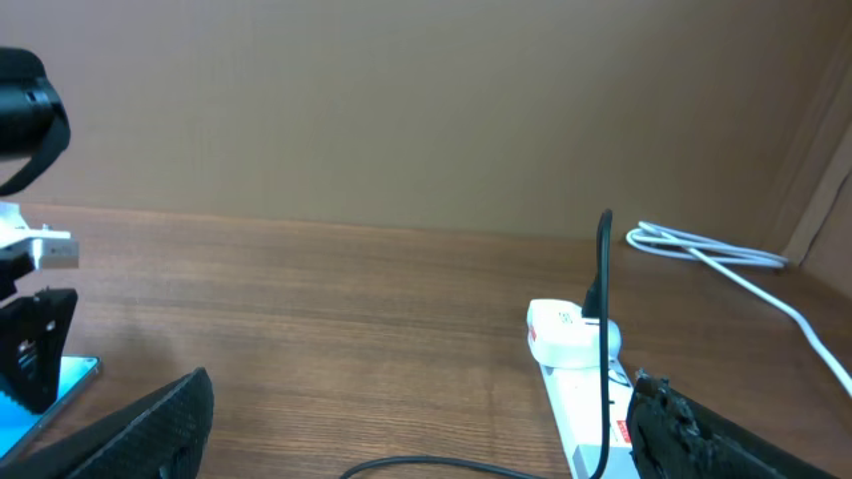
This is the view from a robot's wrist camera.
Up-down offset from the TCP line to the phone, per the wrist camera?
down 162 millimeters
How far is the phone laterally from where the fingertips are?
left 268 millimeters
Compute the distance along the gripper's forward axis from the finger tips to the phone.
135 millimeters
